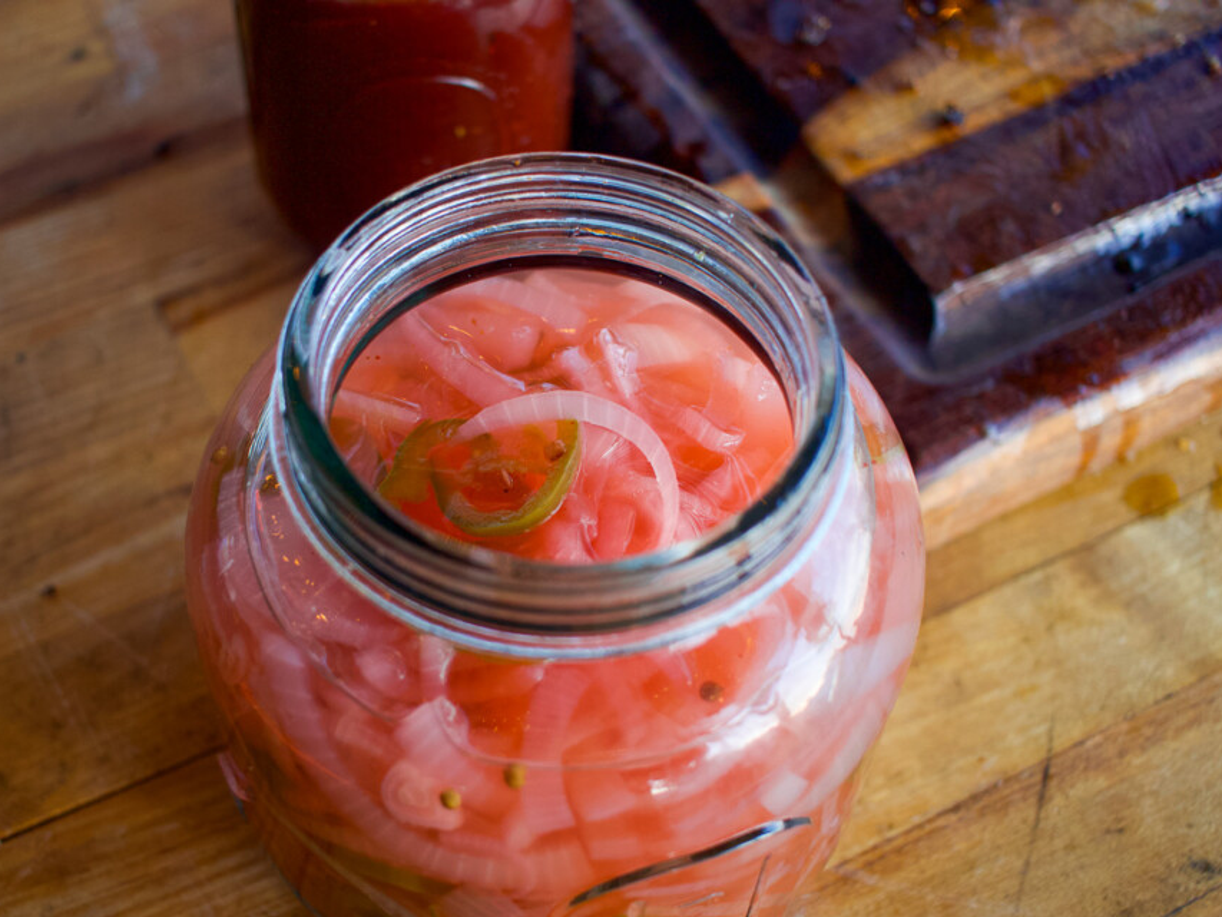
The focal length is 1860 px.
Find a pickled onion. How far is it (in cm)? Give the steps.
Location: (595, 417)
Edges: (490, 406), (678, 479)
Apparent size = √((678 − 490)² + (479 − 406)²) = 202 px
Physical size ≈ 4.3 cm
Depth = focal length × physical size / apparent size = 1860 × 4.3 / 202 = 39.6 cm
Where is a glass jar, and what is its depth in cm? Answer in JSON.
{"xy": [550, 678], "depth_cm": 38.3}
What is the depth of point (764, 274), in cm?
40.9
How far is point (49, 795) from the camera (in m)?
0.491
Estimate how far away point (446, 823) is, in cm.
38.8
